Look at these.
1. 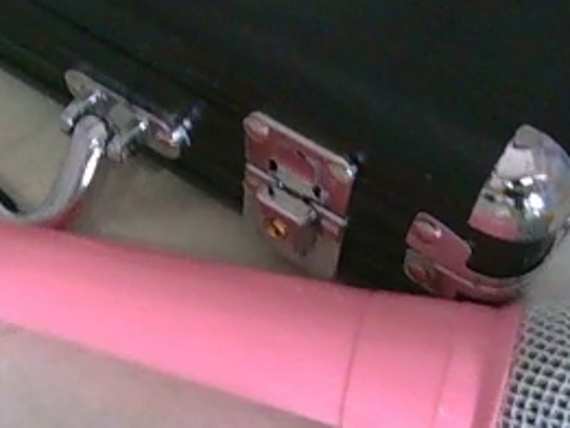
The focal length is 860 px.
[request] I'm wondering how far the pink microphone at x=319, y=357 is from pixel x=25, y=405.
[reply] 2.8 inches.
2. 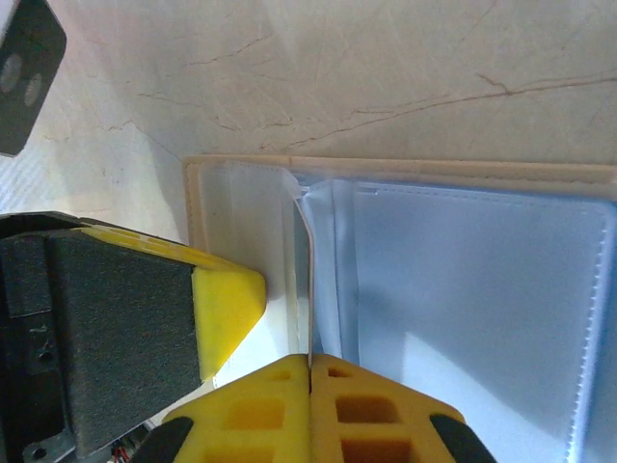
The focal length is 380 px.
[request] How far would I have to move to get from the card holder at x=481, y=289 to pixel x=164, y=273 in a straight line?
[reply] 3.2 inches.
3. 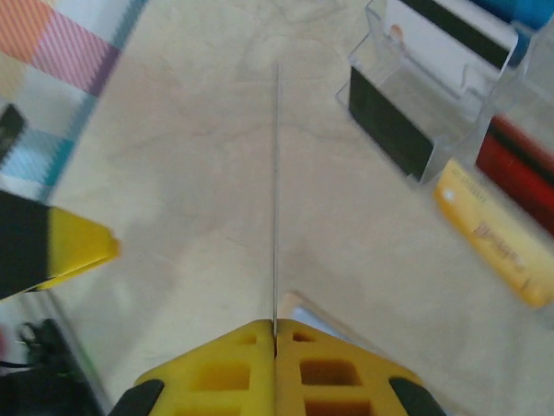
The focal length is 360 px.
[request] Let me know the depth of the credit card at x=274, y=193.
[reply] 12.8 inches.
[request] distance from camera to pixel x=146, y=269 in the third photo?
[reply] 15.6 inches.
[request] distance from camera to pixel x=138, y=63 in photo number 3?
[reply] 19.2 inches.
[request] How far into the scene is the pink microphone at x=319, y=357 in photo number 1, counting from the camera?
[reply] 6.7 inches.
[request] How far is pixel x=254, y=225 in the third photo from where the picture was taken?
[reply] 13.0 inches.
